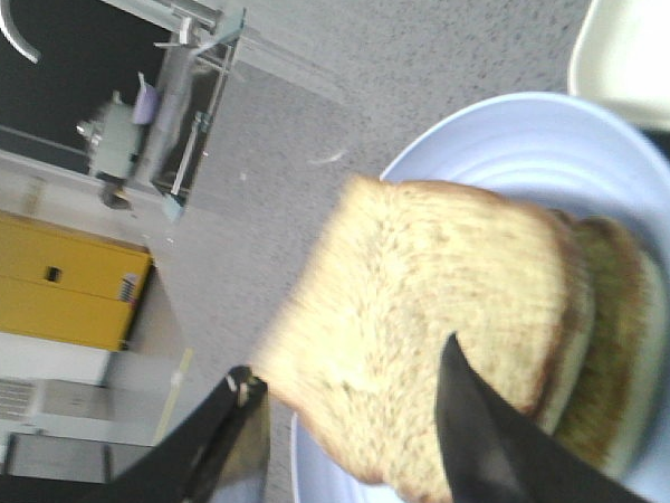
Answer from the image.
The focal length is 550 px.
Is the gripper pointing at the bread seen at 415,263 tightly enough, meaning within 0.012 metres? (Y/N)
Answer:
N
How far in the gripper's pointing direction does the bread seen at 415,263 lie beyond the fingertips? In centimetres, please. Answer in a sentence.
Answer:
Ignoring sideways offset, the bread seen at 415,263 is ahead of the fingertips along the gripper's pointing direction by 9 centimetres.
